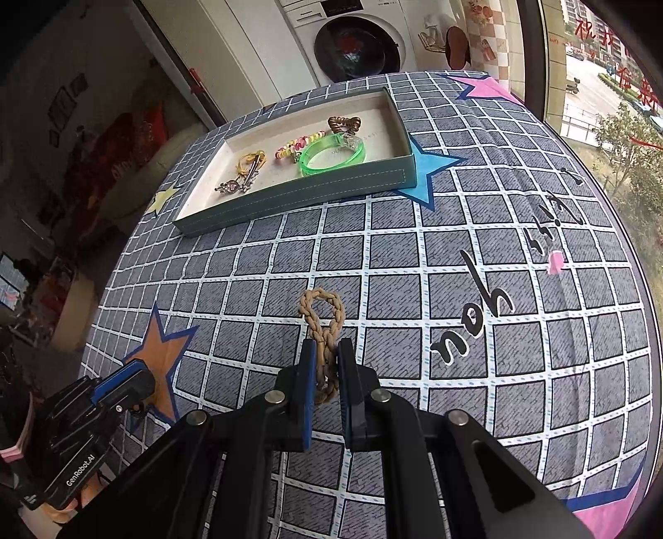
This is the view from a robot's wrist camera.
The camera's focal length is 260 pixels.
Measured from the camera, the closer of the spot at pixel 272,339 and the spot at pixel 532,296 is the spot at pixel 532,296.
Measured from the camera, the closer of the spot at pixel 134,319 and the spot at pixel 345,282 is the spot at pixel 345,282.
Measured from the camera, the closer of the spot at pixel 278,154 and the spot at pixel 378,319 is the spot at pixel 378,319.
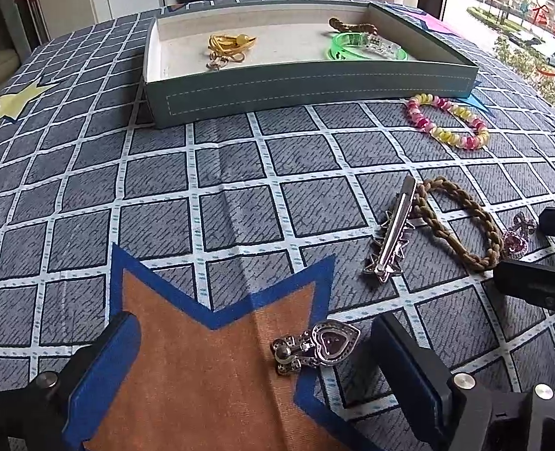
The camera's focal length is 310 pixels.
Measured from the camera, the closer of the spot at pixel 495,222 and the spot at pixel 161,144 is the spot at pixel 495,222.
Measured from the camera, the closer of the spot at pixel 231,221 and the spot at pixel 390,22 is the spot at pixel 231,221.
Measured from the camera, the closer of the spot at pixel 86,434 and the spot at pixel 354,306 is the spot at pixel 86,434.
